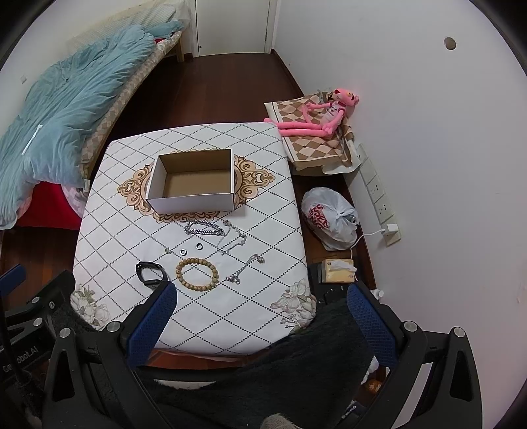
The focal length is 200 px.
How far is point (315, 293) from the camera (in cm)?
78.9
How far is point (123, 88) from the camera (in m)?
0.664
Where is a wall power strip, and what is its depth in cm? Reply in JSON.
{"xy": [378, 197], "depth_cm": 71.9}
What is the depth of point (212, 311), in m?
0.357
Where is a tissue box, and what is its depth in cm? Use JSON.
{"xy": [339, 270], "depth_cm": 77.0}
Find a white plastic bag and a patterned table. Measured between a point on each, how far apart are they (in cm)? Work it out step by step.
White plastic bag: at (331, 218), depth ≈ 76.1 cm
Patterned table: at (263, 214), depth ≈ 44.8 cm
Difference across the image ≈ 26.6 cm
Depth difference = 76.1 - 44.8 = 31.3 cm
Distance = √(difference across the image² + depth difference²) = √(26.6² + 31.3²) = 41.1 cm
